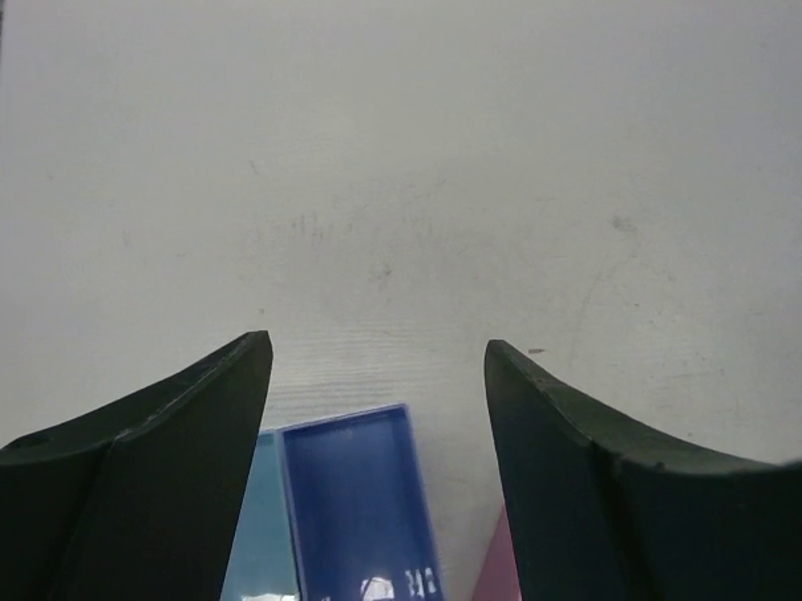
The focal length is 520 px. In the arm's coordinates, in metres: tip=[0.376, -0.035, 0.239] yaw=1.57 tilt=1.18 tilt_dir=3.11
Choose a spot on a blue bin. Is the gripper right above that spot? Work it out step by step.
Blue bin: pixel (356, 495)
Going straight down, the gripper lands at: (358, 406)
Error right in the image ≈ 0.001 m
Error up in the image ≈ -0.058 m
Image right, in the arm's axes = (cos(yaw), sin(yaw)) = (cos(1.57), sin(1.57)) = (0.001, 1.000)
Image up, in the arm's axes = (-sin(yaw), cos(yaw)) = (-1.000, 0.001)
Move = error right * image right + error up * image up = 0.001 * (0.001, 1.000) + (-0.058) * (-1.000, 0.001) = (0.058, 0.001) m
Goal = tip + move = (0.376, -0.035) + (0.058, 0.001) = (0.434, -0.034) m
Length of the move = sqrt(0.058^2 + 0.001^2) = 0.058 m
Lined up (within 0.02 m)? 0.058 >= 0.02, so no
